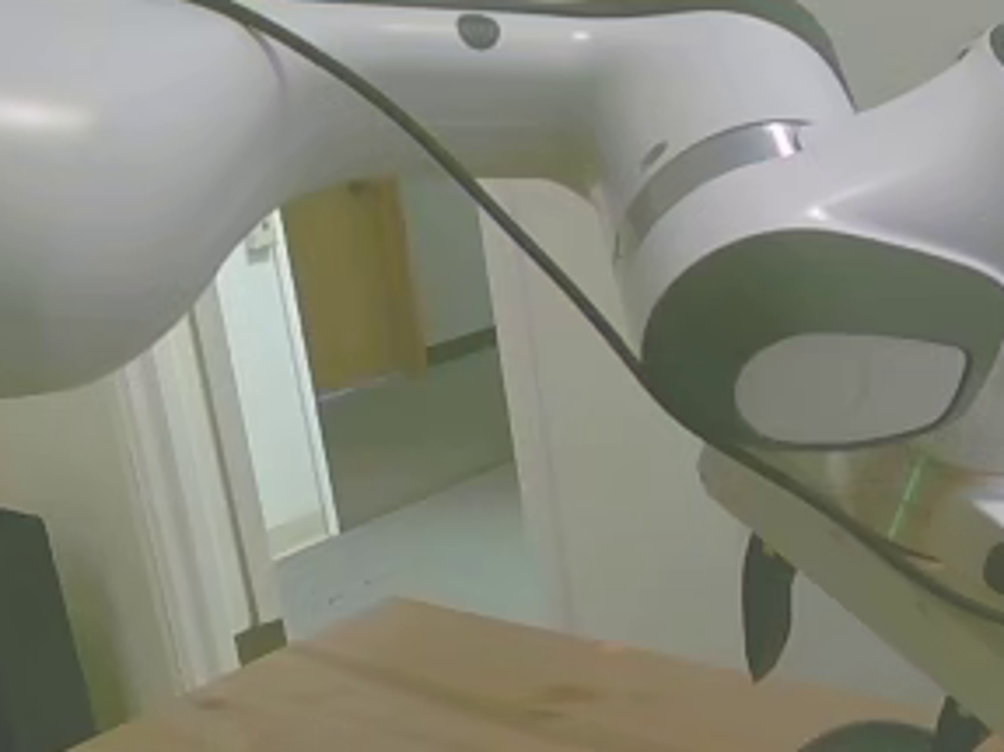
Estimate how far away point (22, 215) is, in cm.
32.7
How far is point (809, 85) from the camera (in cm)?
43.9
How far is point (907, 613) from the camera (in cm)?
54.5
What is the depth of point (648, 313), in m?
0.41
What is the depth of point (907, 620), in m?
0.55
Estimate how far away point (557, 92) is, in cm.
46.6
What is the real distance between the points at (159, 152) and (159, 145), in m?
0.002
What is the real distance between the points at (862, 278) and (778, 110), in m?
0.07
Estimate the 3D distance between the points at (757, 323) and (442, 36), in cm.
14.7
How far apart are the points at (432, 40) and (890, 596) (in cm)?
27.8
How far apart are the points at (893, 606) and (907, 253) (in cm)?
20.1
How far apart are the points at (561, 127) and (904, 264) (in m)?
0.14
